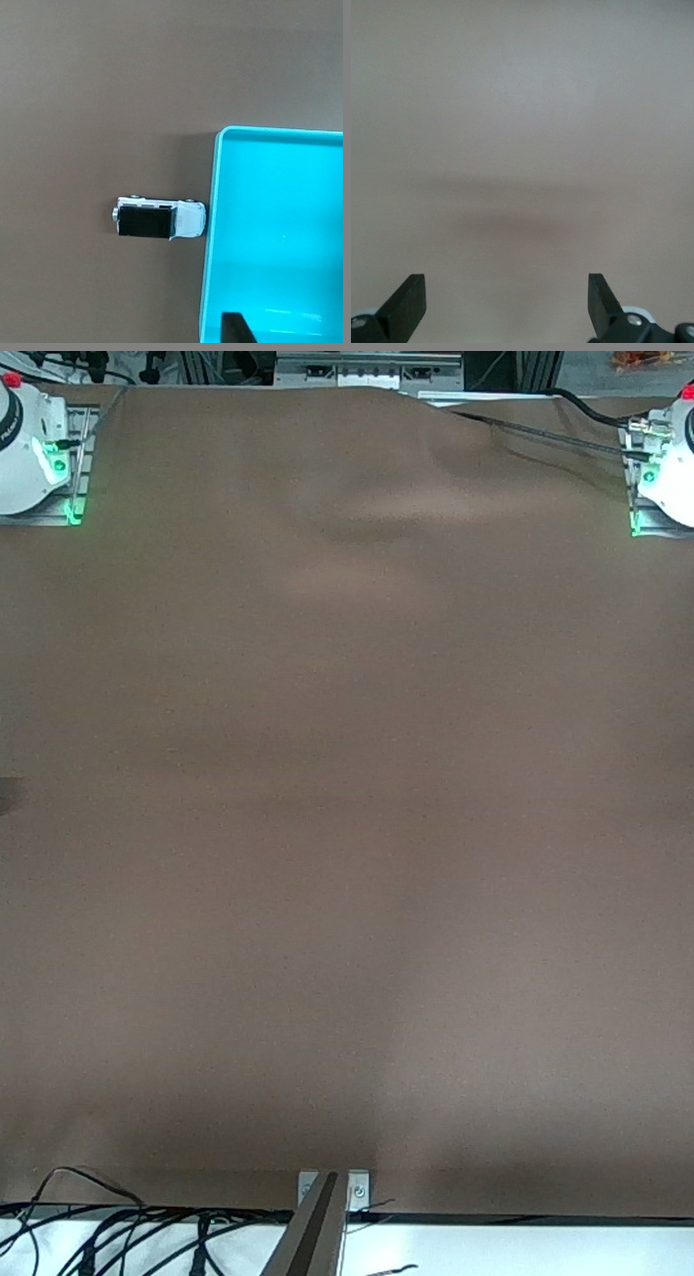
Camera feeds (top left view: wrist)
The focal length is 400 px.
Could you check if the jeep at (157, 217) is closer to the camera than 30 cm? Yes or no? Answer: No
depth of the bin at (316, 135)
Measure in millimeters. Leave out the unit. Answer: 518
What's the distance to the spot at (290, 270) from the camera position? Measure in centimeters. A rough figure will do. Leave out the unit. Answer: 61
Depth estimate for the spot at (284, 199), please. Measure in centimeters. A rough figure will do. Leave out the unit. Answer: 59
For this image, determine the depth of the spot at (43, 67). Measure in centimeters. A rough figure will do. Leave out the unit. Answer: 55
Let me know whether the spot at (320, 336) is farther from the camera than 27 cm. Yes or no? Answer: Yes
